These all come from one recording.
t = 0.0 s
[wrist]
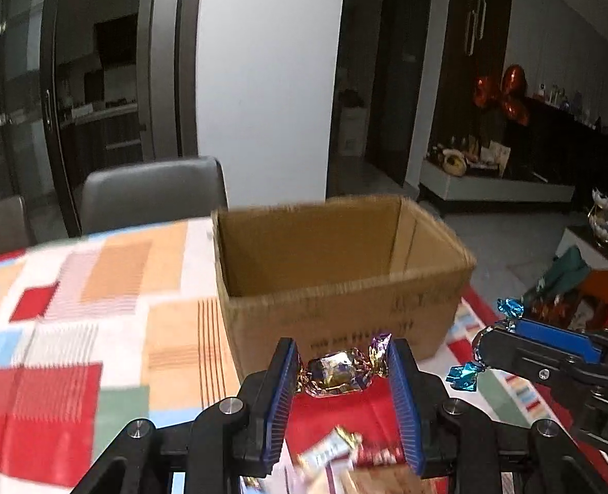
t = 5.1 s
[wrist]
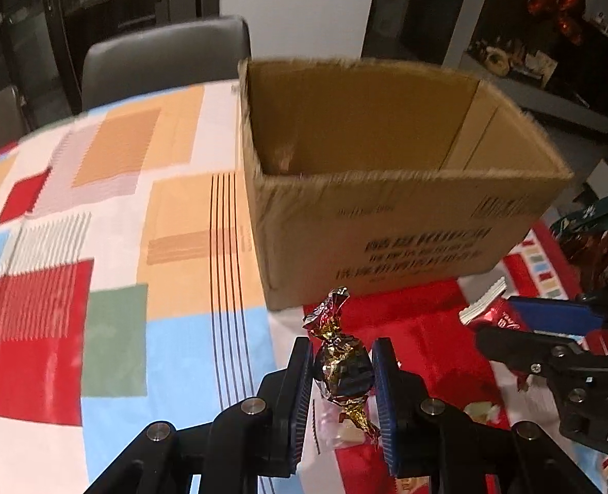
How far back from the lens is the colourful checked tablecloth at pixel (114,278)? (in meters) 0.277
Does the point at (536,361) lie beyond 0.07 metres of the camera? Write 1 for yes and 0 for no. 1
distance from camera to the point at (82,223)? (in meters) 0.316
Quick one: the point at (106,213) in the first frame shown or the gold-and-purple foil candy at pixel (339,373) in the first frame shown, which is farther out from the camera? point at (106,213) in the first frame shown
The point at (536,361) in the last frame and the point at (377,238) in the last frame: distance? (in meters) 0.118
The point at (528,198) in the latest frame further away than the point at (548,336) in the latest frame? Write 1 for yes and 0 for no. 1
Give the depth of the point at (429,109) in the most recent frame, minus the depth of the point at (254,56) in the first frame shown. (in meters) -0.848
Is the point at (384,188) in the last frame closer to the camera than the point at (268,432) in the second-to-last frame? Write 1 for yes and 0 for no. 0
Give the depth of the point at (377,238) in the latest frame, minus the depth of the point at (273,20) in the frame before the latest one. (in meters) -0.864
